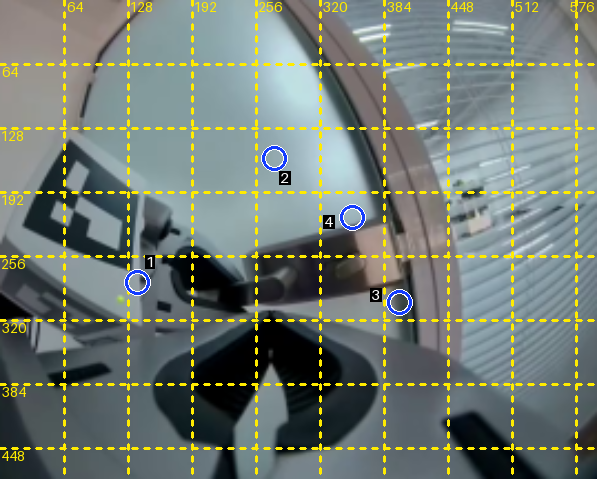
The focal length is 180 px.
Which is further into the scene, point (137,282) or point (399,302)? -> point (399,302)
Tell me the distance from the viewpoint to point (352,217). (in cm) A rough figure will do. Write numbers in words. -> twenty-two centimetres
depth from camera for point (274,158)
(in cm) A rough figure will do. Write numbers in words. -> twenty-three centimetres
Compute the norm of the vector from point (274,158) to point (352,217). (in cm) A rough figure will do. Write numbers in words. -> thirteen centimetres
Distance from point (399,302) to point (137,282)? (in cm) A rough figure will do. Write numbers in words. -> twenty-five centimetres
